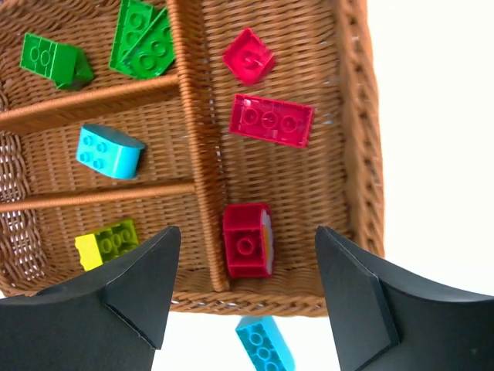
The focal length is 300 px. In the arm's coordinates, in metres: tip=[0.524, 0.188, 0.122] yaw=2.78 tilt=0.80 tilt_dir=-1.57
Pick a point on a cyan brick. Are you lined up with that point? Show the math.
Cyan brick: pixel (110, 151)
Where the gripper would land if it went straight down: (297, 197)
Error right in the picture ≈ -0.161 m
Error up in the picture ≈ 0.041 m
Picture right, in the arm's axes = (cos(yaw), sin(yaw)) = (cos(2.78), sin(2.78)) = (-0.935, 0.354)
Picture up, in the arm's axes = (-sin(yaw), cos(yaw)) = (-0.354, -0.935)
Move = error right × picture right + error up × picture up = -0.161 × (-0.935, 0.354) + 0.041 × (-0.354, -0.935) = (0.136, -0.095) m
New position = tip + move = (0.524, 0.188) + (0.136, -0.095) = (0.660, 0.093) m
Length of the move = √(0.136² + (-0.095)²) = 0.166 m
Lined up (within 0.02 m)? 0.166 ≥ 0.02, so no
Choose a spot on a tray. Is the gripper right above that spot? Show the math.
Tray: pixel (356, 116)
Where the gripper would land if it went straight down: (297, 197)
Error right in the picture ≈ 0.048 m
Error up in the picture ≈ 0.062 m
Picture right, in the arm's axes = (cos(yaw), sin(yaw)) = (cos(2.78), sin(2.78)) = (-0.935, 0.354)
Picture up, in the arm's axes = (-sin(yaw), cos(yaw)) = (-0.354, -0.935)
Move = error right × picture right + error up × picture up = 0.048 × (-0.935, 0.354) + 0.062 × (-0.354, -0.935) = (-0.067, -0.041) m
New position = tip + move = (0.524, 0.188) + (-0.067, -0.041) = (0.457, 0.147) m
Length of the move = √((-0.067)² + (-0.041)²) = 0.079 m
Lined up (within 0.02 m)? 0.079 ≥ 0.02, so no
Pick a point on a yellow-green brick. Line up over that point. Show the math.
Yellow-green brick: pixel (109, 242)
Where the gripper would land if it went straight down: (297, 197)
Error right in the picture ≈ -0.168 m
Error up in the picture ≈ -0.043 m
Picture right, in the arm's axes = (cos(yaw), sin(yaw)) = (cos(2.78), sin(2.78)) = (-0.935, 0.354)
Picture up, in the arm's axes = (-sin(yaw), cos(yaw)) = (-0.354, -0.935)
Move = error right × picture right + error up × picture up = -0.168 × (-0.935, 0.354) + (-0.043) × (-0.354, -0.935) = (0.172, -0.019) m
New position = tip + move = (0.524, 0.188) + (0.172, -0.019) = (0.696, 0.169) m
Length of the move = √(0.172² + (-0.019)²) = 0.173 m
Already lined up (within 0.02 m)? 0.173 ≥ 0.02, so no
